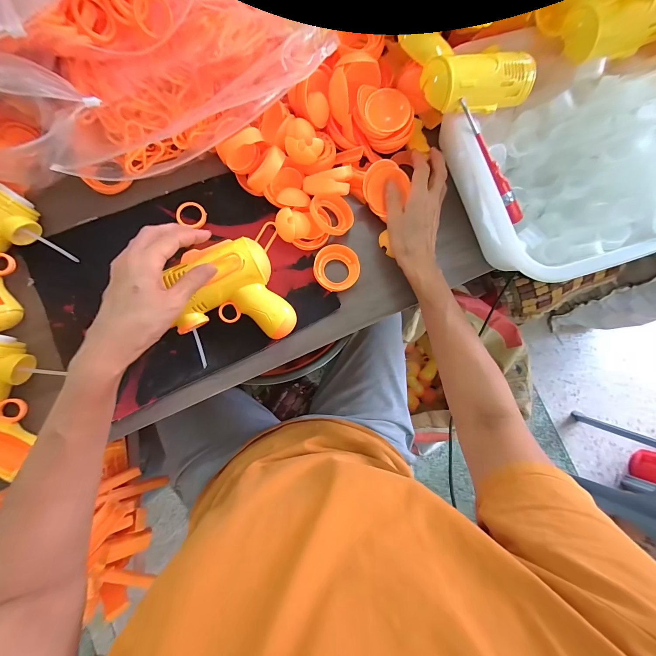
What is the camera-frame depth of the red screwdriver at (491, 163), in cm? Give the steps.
Opposite edges: (465, 101), (518, 223)
True size across the line of sight ≈ 15.3 cm
Apparent size = sqrt((518 - 465)^2 + (223 - 101)^2) = 133 px
Focal length ≈ 290 px
Depth = focal length * true size / apparent size = 290 * 15.3 / 133 = 33.4 cm
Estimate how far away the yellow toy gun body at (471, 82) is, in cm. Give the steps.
Opposite edges: (420, 84), (536, 76)
True size across the line of sight ≈ 12.7 cm
Apparent size = sqrt((536 - 420)^2 + (84 - 76)^2) = 116 px
Depth = focal length * true size / apparent size = 290 * 12.7 / 116 = 31.8 cm
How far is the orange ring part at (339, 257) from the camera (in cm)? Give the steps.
Opposite edges: (336, 243), (336, 292)
True size across the line of sight ≈ 6.2 cm
Apparent size = 292 - 243 = 49 px
Depth = focal length * true size / apparent size = 290 * 6.2 / 49 = 36.7 cm
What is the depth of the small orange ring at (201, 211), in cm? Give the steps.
Opposite edges: (175, 215), (206, 215)
True size across the line of sight ≈ 3.9 cm
Apparent size = 206 - 175 = 31 px
Depth = focal length * true size / apparent size = 290 * 3.9 / 31 = 36.5 cm
